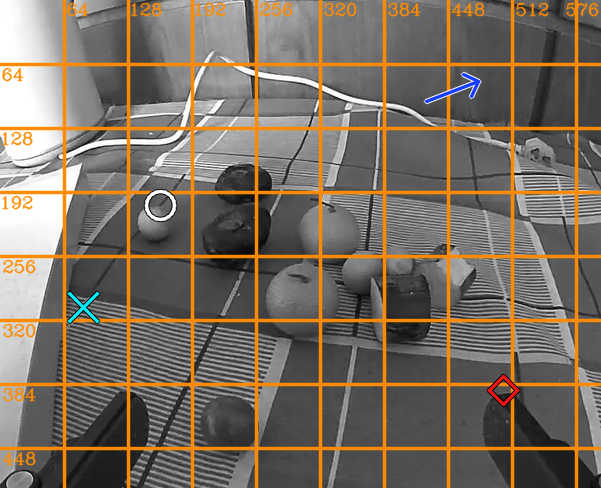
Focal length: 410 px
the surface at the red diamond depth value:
18.5 centimetres
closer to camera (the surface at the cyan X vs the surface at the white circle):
The surface at the cyan X
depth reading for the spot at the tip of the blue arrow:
46.7 centimetres
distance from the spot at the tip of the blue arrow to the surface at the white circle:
41.5 centimetres
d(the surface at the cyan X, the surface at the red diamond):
25.6 centimetres
